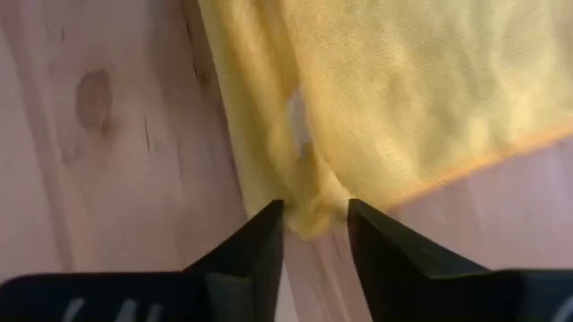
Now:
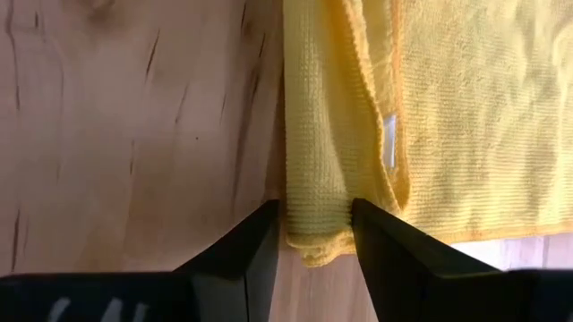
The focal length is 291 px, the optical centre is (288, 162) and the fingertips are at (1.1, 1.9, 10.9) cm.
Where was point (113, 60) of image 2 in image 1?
[125, 151]
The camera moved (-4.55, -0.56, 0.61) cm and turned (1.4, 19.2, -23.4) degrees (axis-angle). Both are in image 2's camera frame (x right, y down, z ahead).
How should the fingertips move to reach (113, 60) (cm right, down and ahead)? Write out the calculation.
In image 1: (125, 151)
Lens distortion: small
With the camera's turn undone = (125, 151) rotated by (-1.4, -19.2, 23.4) degrees = (-11, 49)
Parallax in x = -11 - 113 = -124 px
Pixels from centre = -11 - 288 = -299 px
Depth = (focal length × move right - pixels from centre × move ahead) / parallax = (291 × (-4.55) - (-299) × 0.61) / (-124) = (-1324.05 - (-182.39)) / (-124) = -1141.66 / (-124) = 9.2 cm
Right of the camera = (x - centre x) × depth / focal length = (113 - 288) × 9.2 / 291 = -5.5 cm
Down from the camera = (y - centre y) × depth / focal length = (60 - 162) × 9.2 / 291 = -3.2 cm
Offset = (right, down, depth) - fingertips = (-5.5, -3.2, 9.2) - (1.1, 1.9, 10.9) = (-6.6, -5.1, -1.7) cm
Is that point where the fingertips would close? no
